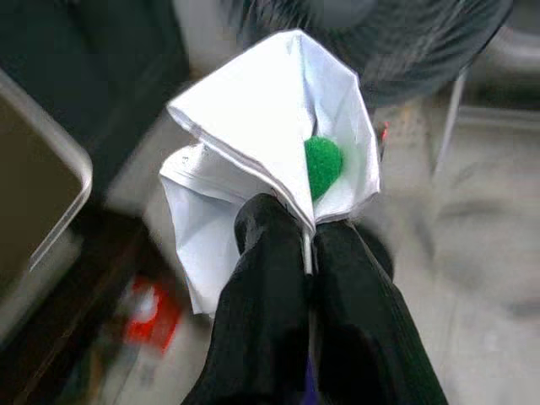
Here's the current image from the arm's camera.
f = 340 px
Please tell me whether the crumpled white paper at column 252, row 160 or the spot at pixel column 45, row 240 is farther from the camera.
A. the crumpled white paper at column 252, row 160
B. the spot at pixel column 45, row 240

B

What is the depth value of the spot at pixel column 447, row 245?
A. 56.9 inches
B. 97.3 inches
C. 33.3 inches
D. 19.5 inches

C

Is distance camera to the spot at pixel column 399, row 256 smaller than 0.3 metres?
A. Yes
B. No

B

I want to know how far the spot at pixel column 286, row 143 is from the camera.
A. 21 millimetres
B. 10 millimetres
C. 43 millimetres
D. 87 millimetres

D

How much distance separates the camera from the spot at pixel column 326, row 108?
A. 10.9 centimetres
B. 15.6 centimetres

A

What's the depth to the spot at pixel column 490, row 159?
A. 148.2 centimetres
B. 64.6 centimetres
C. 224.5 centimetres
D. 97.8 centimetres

D

